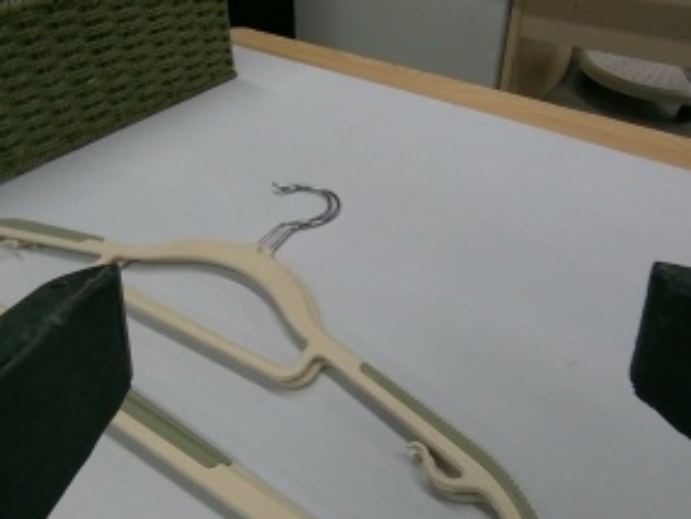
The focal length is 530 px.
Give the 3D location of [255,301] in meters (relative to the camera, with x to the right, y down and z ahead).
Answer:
(-0.051, 0.024, 0.299)

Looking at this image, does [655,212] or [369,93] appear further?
[369,93]

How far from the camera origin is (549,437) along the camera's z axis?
0.23 m

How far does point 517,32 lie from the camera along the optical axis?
1436 mm

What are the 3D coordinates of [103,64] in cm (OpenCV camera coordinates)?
(-20.1, -16.2, 42.6)

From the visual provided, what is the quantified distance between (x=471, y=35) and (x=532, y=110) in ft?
3.62

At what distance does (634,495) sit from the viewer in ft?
0.69

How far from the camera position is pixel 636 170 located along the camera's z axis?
1.273 ft

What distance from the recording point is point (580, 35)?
134.8 cm

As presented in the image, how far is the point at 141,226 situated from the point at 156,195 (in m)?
0.04

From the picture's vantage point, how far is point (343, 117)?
0.47 meters

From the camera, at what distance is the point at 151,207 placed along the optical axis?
37.2cm

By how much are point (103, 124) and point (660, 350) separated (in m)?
0.46

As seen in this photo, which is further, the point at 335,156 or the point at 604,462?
the point at 335,156

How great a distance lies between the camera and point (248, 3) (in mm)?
1372

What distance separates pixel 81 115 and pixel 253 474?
1.131ft

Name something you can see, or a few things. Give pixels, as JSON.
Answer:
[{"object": "hanger", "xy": [231, 267]}]
